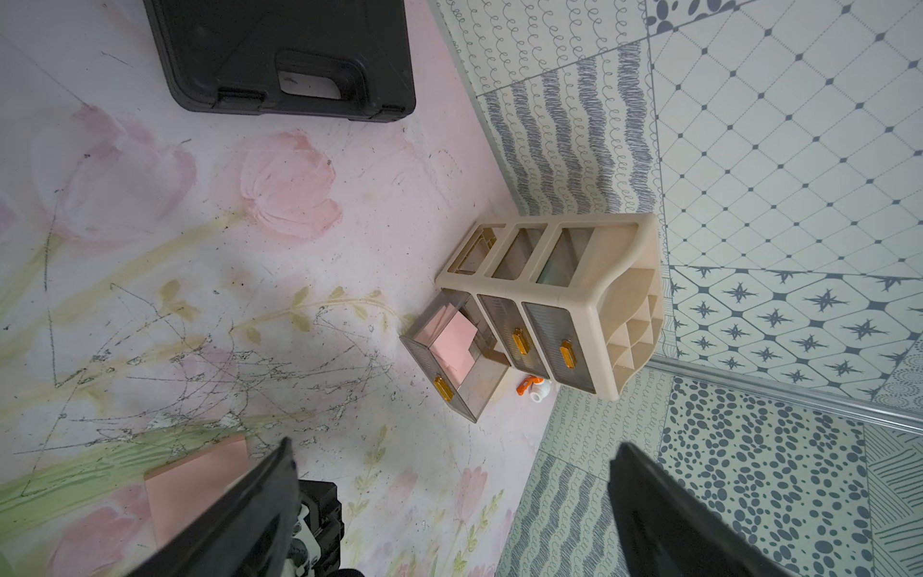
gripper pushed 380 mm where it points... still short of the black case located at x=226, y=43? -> no
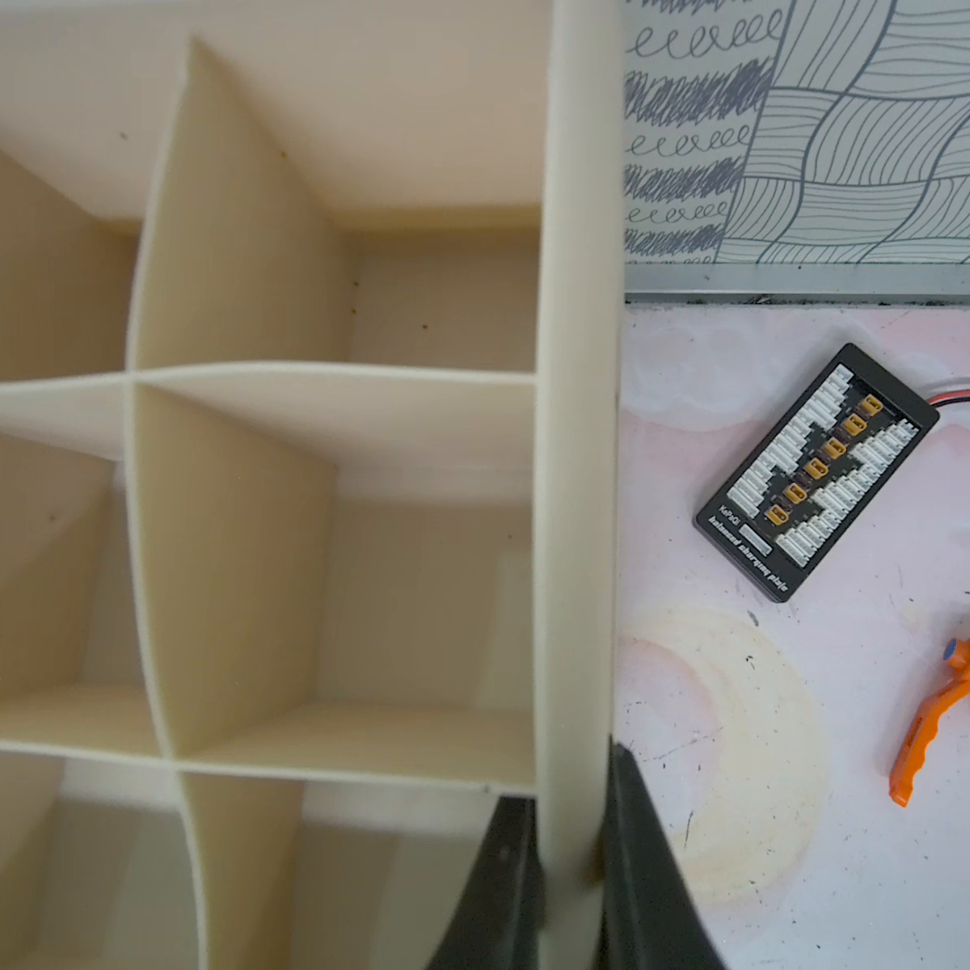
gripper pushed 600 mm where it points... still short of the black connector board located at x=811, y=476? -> no
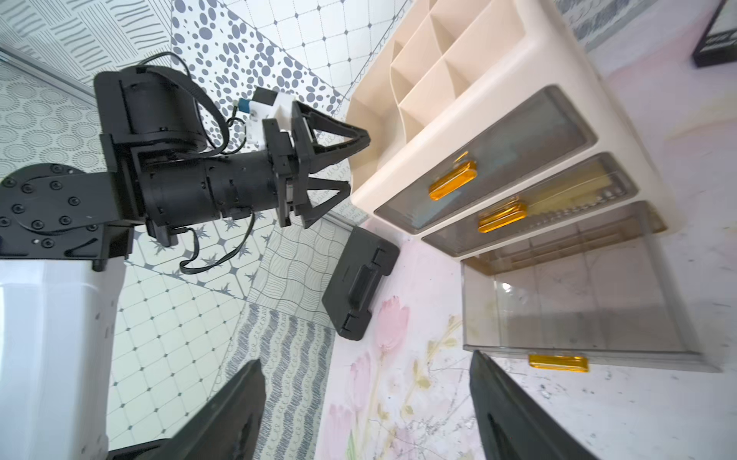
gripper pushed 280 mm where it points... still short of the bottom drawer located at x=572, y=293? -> no
